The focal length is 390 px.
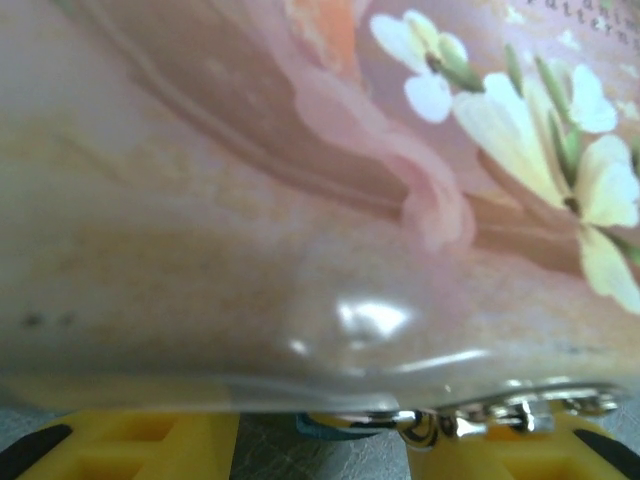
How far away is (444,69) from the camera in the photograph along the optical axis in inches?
1.52

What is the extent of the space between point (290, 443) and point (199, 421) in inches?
1.71

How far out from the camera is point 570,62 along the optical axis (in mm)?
49

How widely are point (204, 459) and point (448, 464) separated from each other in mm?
41

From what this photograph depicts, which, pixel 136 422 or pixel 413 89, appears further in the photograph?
pixel 136 422

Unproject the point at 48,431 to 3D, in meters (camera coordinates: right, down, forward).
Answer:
(-0.043, 0.031, 0.063)

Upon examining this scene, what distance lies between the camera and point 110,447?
0.059m

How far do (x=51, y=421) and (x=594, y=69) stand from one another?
0.384 feet

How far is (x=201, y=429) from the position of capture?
0.066 metres

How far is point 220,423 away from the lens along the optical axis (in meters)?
0.077

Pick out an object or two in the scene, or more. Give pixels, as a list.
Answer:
- teal padlock [328, 428]

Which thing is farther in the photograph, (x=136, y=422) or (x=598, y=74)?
(x=136, y=422)

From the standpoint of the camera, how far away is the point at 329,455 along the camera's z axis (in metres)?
0.105

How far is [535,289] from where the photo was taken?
3.7cm

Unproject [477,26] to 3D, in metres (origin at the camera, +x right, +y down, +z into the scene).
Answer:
(0.018, -0.024, 0.043)

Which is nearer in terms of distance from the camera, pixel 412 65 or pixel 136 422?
pixel 412 65

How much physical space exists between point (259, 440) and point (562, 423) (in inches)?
2.68

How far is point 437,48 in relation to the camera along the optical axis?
0.128ft
